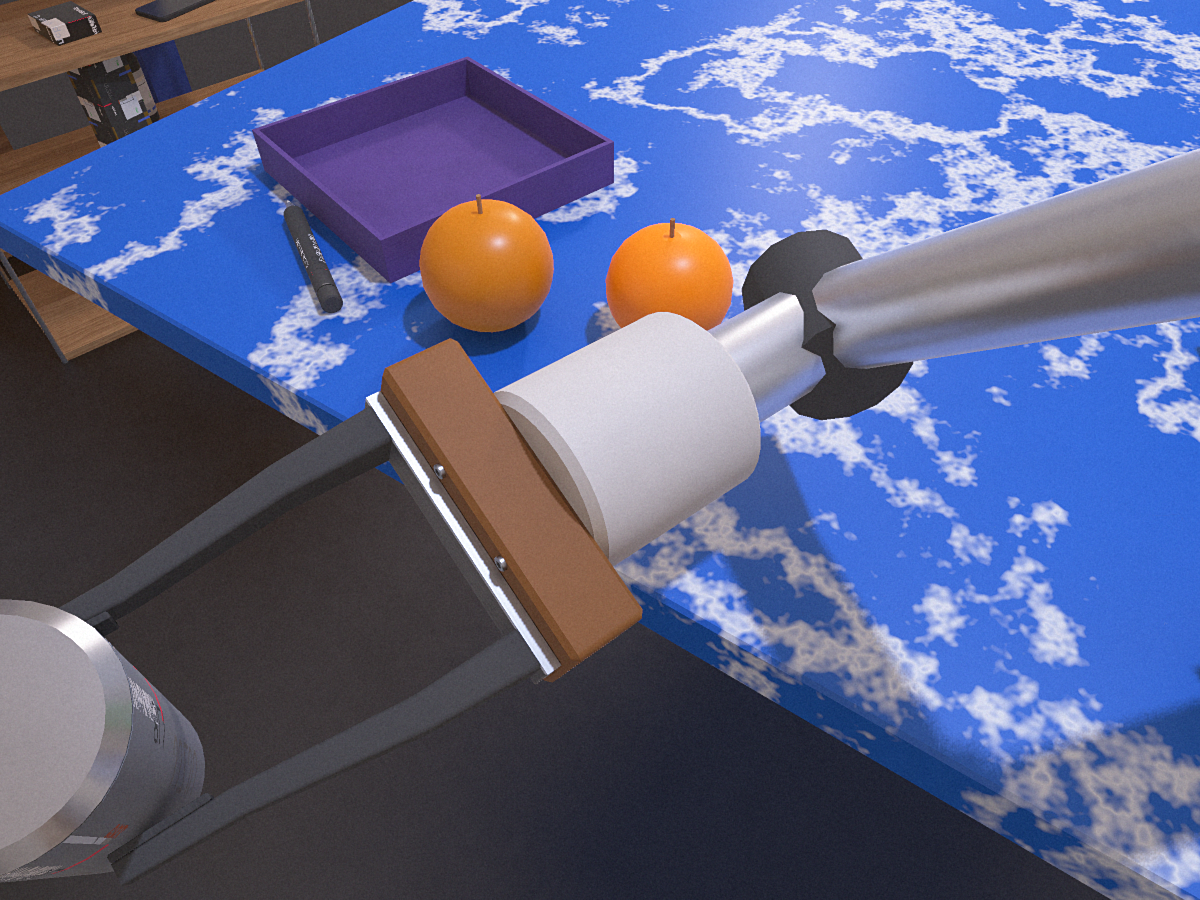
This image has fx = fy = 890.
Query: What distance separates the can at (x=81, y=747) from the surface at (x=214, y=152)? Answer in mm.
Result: 571
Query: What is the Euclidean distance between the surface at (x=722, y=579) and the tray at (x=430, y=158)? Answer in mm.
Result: 395
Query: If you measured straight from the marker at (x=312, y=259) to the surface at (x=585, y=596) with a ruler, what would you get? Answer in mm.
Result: 351
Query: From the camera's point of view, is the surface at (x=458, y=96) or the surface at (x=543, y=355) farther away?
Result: surface at (x=458, y=96)
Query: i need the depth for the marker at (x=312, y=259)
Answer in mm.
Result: 528
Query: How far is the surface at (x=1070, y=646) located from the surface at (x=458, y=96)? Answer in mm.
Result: 567
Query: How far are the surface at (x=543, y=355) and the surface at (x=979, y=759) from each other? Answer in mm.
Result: 286
